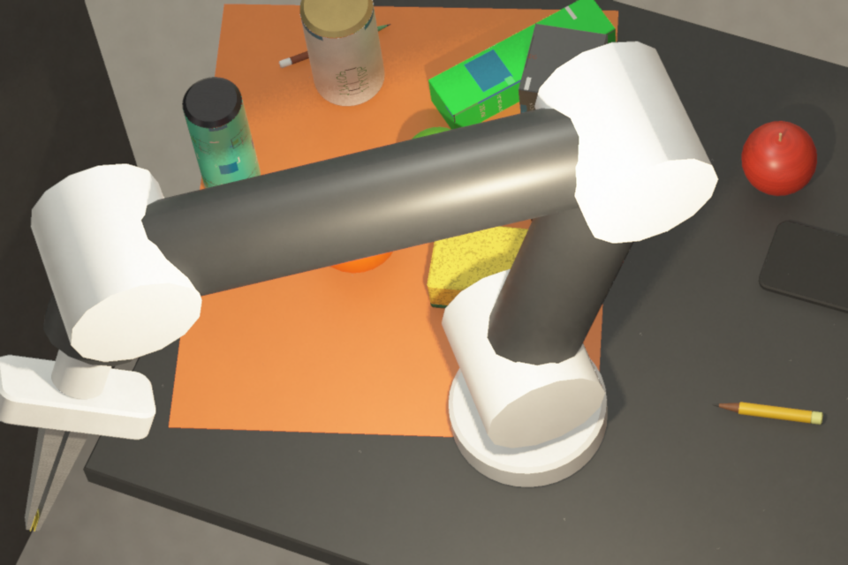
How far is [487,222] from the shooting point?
2.201 meters

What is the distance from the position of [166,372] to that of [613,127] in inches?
23.70

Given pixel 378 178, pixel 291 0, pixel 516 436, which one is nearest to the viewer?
pixel 378 178

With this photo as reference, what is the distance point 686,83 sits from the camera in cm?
269.6

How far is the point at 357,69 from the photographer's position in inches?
104.64

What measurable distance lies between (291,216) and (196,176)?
5.101 feet

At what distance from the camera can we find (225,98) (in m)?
2.567

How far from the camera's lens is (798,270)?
2582mm

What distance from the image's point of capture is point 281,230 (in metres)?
2.193

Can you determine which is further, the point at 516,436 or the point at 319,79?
the point at 319,79

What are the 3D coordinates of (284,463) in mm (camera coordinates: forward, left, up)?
(2540, 121, -157)

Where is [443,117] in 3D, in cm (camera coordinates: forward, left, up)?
(269.4, -1.8, 15.1)

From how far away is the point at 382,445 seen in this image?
2.541m

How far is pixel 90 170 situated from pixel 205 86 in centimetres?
36.4

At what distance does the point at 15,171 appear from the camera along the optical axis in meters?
3.135

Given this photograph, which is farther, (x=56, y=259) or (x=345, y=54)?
(x=345, y=54)

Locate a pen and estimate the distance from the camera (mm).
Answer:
[773,412], 2515 mm

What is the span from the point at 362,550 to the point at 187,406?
0.211 m
